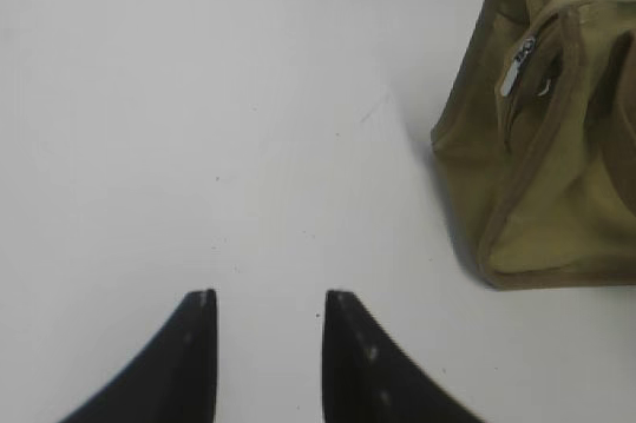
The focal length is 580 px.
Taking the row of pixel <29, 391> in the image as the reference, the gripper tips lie above it.
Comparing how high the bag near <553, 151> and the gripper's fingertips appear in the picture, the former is higher.
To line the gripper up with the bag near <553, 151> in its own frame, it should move 17.2 cm to the right and 3.4 cm down.
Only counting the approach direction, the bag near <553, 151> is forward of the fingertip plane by 23.5 cm.
